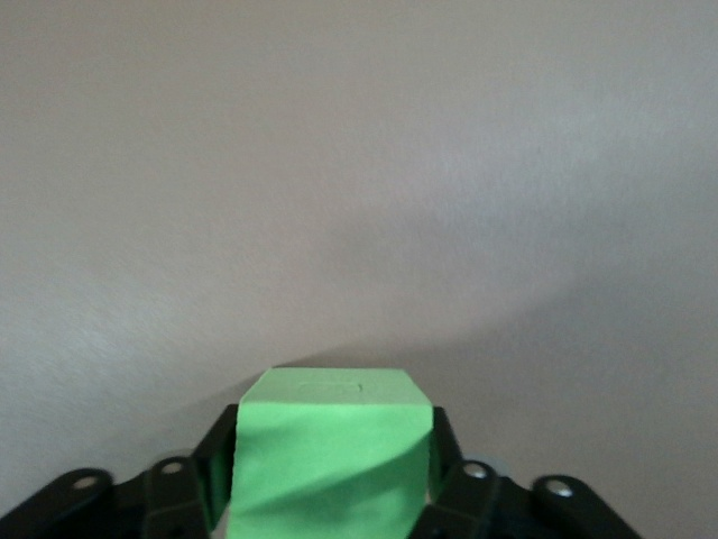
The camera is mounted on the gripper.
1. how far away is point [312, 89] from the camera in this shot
19.1 cm.
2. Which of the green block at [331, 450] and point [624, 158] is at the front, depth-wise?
The green block at [331, 450].
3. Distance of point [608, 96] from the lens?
20.3 cm.
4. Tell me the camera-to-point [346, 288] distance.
19.0 cm.
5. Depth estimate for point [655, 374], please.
20.2 cm.
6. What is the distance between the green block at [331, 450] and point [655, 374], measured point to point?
16.3 cm.
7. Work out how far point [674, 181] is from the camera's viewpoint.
20.5 cm.
